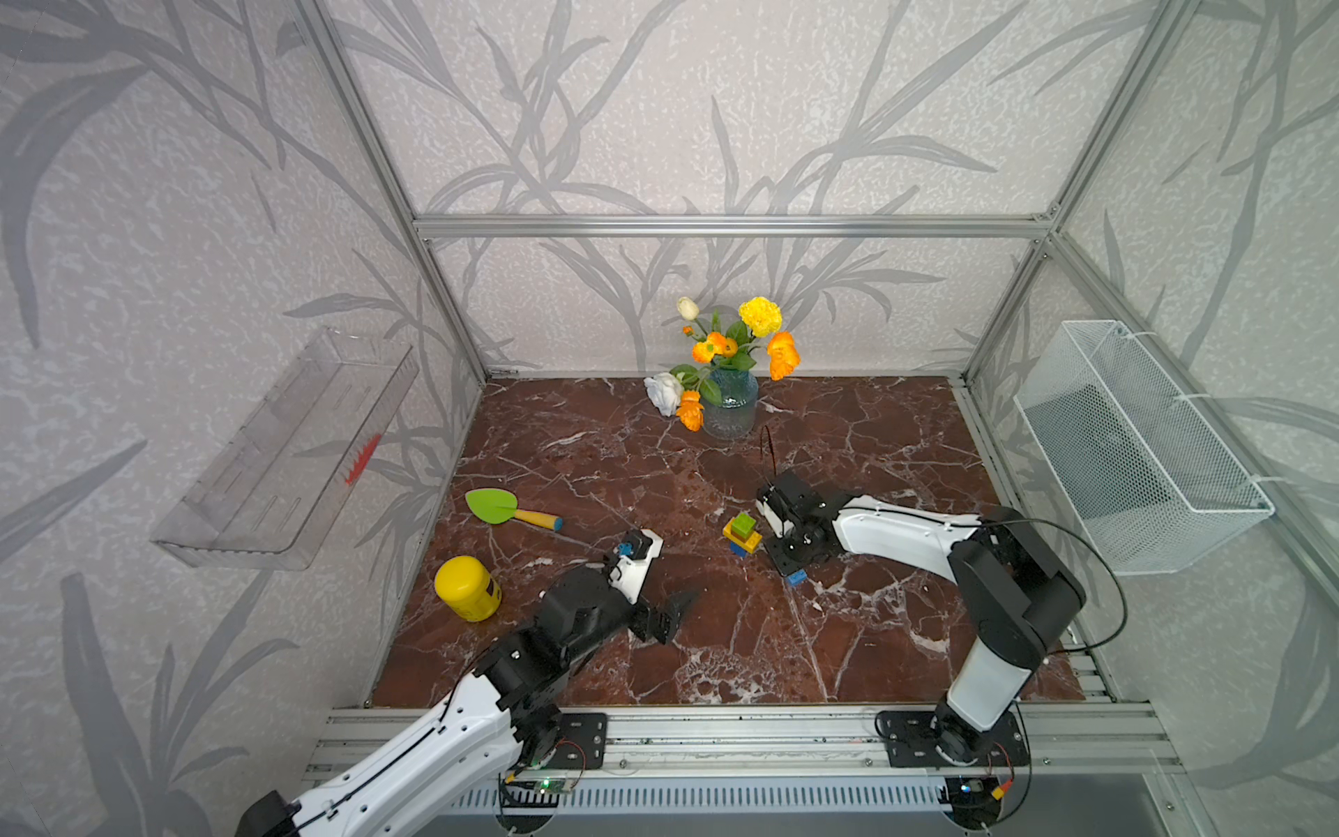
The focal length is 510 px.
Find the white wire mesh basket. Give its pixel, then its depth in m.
(1161, 510), 0.619 m
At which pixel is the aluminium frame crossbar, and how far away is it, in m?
(420, 229), 0.950 m
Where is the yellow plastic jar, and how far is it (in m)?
(464, 583), 0.799 m
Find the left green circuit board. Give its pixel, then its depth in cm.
(545, 785), 71.7 cm
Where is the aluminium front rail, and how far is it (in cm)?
(1090, 741), 76.7 cm
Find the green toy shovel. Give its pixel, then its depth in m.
(492, 506), 1.004 m
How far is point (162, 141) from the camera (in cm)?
54.1
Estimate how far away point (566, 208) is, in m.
0.954
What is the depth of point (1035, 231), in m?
0.957
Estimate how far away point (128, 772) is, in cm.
50.6
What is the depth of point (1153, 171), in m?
0.777
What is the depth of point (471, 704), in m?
0.537
